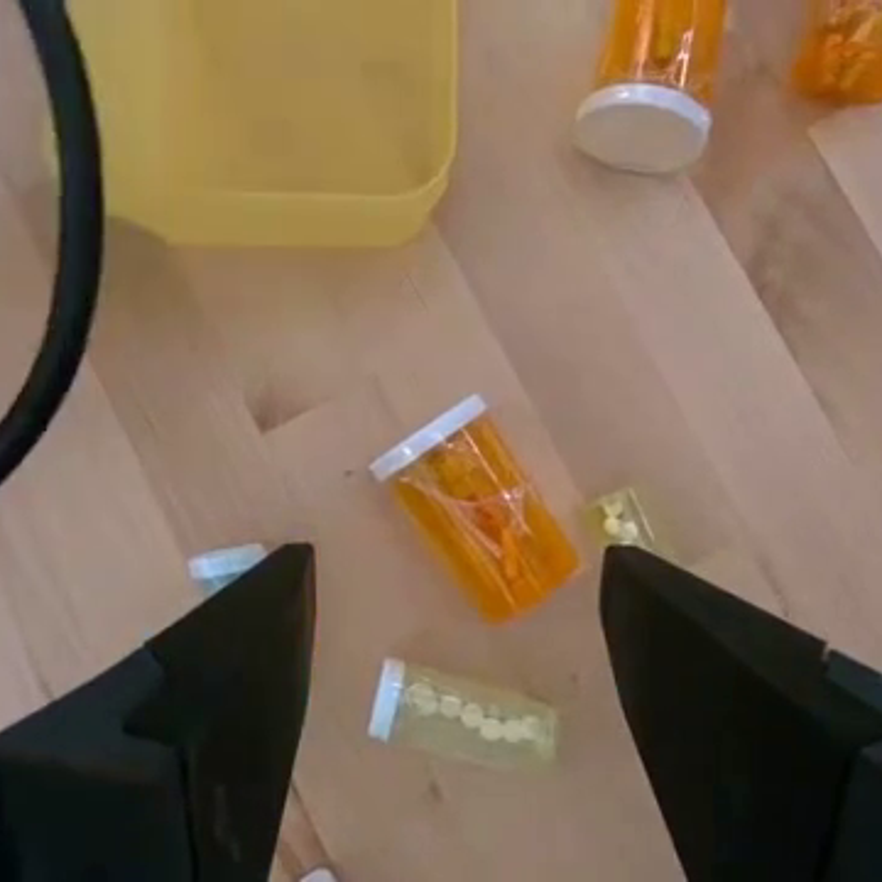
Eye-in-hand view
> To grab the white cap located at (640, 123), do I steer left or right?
right
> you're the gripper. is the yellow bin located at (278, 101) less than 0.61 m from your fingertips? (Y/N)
Y
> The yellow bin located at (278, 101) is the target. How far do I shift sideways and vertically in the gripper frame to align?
0.058 m left and 0.071 m up
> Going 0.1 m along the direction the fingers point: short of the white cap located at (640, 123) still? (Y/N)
Y
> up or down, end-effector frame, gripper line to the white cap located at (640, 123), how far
0.063 m up
